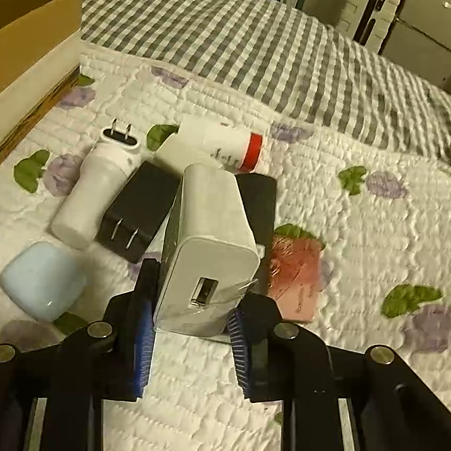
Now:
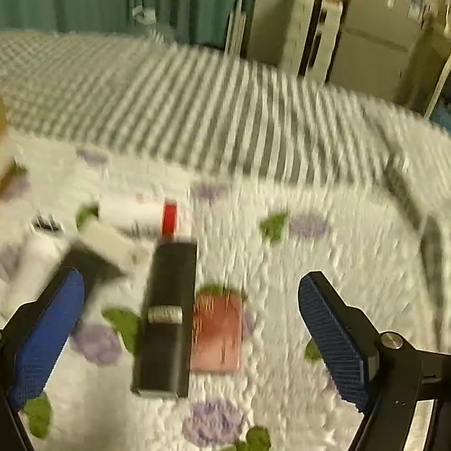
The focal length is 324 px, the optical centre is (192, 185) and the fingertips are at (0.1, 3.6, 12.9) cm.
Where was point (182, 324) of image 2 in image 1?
[261, 264]
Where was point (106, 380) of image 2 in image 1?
[169, 320]
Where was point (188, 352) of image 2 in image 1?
[264, 294]
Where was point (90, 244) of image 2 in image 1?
[167, 161]
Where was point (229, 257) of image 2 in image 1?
[308, 202]
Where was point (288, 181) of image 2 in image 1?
[365, 140]
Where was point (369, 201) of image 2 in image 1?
[439, 172]
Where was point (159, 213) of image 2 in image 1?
[244, 143]
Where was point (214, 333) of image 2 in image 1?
[292, 278]
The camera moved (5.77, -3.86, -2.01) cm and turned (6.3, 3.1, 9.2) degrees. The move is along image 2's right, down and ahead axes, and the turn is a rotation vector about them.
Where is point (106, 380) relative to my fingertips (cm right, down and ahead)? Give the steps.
Match in image 1: (169, 320)
Lens distortion: too large to triangulate
Depth ≈ 21.5 cm
Right of the camera ≈ -6.8 cm
Down from the camera ≈ 15.4 cm
Offset = (right, down, depth) - fingertips = (-6.8, 15.4, 21.5) - (0.1, 3.6, 12.9) = (-6.9, 11.8, 8.6) cm
Is that point where the fingertips would close? no
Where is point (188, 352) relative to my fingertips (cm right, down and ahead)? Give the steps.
Match in image 1: (264, 294)
Lens distortion: too large to triangulate
Depth ≈ 22.8 cm
Right of the camera ≈ -0.3 cm
Down from the camera ≈ 13.0 cm
Offset = (right, down, depth) - fingertips = (-0.3, 13.0, 22.8) - (0.1, 3.6, 12.9) = (-0.4, 9.4, 9.9) cm
Is that point where the fingertips would close? no
